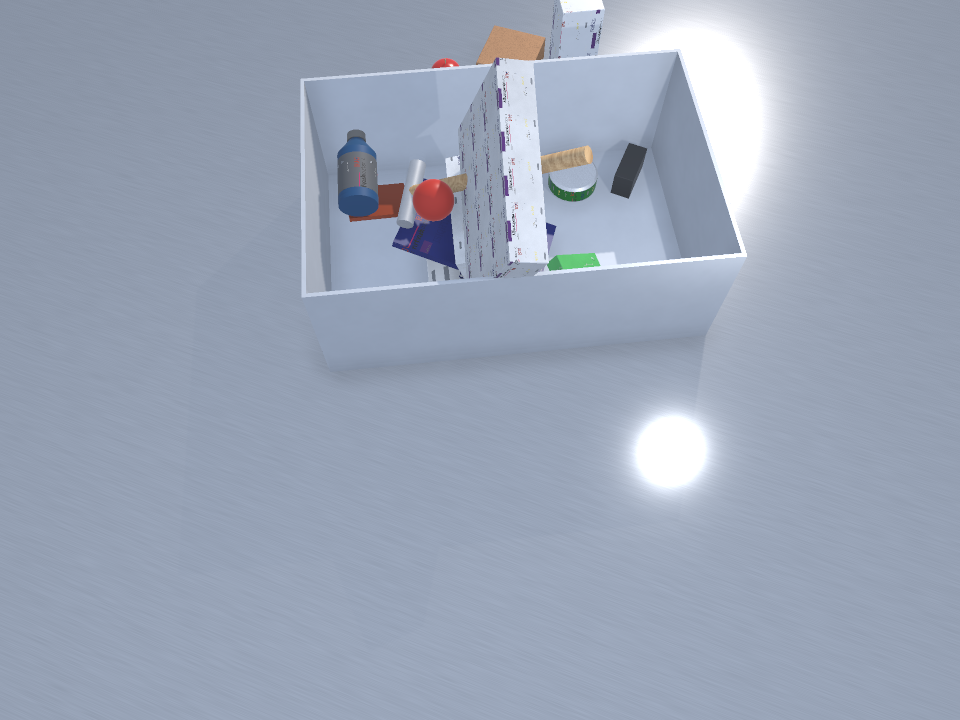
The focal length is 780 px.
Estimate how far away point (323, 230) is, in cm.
126.5
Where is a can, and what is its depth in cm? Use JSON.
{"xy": [573, 182], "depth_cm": 135.0}
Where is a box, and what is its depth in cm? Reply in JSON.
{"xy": [503, 176], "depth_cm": 100.0}
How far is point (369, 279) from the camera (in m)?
1.301
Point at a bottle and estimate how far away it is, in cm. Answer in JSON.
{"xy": [357, 176], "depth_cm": 119.8}
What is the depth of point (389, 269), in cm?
131.0
